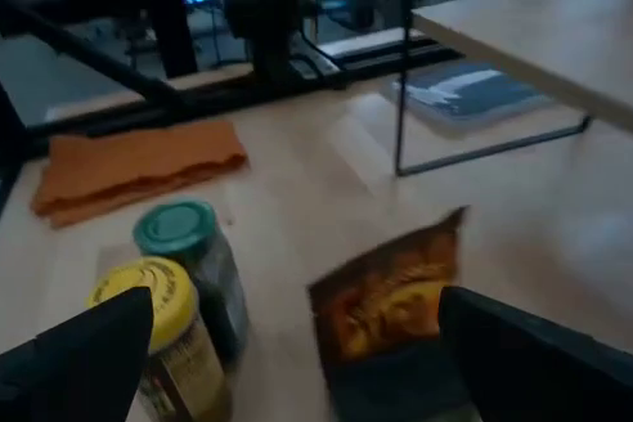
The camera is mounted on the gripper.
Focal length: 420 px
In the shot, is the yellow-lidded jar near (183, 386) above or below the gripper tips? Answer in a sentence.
In the shot, the yellow-lidded jar near (183, 386) is below the gripper tips.

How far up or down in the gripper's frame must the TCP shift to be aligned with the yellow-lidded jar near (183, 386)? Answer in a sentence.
In the tool frame, the vertical correction needed to align with the yellow-lidded jar near (183, 386) is 8.1 cm down.

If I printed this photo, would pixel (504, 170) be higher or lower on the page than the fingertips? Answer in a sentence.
In the photo, pixel (504, 170) appears higher than the fingertips.

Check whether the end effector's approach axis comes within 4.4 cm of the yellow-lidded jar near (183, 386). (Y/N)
N

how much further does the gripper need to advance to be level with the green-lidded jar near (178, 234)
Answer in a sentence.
Measured along the approach axis, the fingertips are short of the green-lidded jar near (178, 234) by 10.0 cm.

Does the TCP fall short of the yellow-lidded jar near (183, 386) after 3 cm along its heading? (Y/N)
Y

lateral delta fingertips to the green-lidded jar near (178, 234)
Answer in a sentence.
The sideways correction needed to align the end effector with the green-lidded jar near (178, 234) is 5.1 cm to the left.

